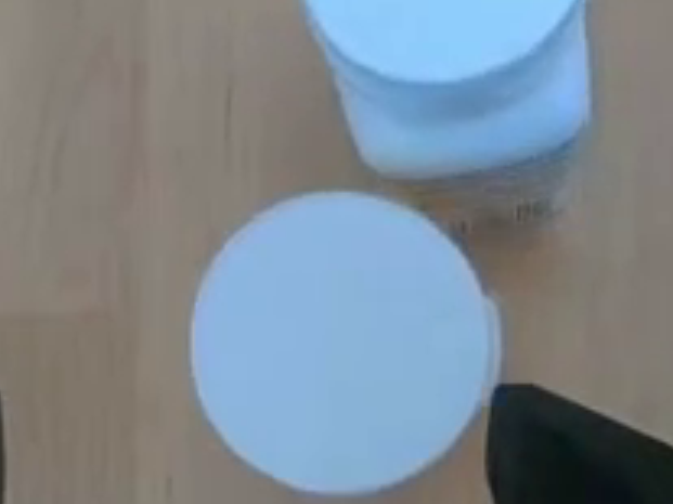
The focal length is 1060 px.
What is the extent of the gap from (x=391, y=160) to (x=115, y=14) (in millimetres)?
107

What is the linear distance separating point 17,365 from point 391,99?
12.4cm

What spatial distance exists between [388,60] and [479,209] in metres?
0.061

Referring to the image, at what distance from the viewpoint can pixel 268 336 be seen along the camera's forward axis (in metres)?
0.159

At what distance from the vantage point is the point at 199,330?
0.527 ft

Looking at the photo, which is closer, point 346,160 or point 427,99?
point 427,99

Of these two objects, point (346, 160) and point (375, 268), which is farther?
point (346, 160)

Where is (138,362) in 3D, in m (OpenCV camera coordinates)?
(-0.044, 0.024, 0.229)

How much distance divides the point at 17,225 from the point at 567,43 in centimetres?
13.8

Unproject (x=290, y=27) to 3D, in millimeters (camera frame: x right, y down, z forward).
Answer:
(-11, -50, 237)

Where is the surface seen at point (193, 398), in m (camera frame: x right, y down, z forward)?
(-0.031, 0.031, 0.225)

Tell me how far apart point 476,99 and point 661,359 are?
0.286 ft

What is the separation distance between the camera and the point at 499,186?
18.1 cm

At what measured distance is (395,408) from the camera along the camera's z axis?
0.154m

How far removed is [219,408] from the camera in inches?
6.23

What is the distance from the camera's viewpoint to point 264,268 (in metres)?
0.161

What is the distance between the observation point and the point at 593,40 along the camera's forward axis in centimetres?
22.6

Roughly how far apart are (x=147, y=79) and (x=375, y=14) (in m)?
0.107

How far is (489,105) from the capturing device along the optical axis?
0.498ft

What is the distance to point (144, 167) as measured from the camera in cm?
23.7
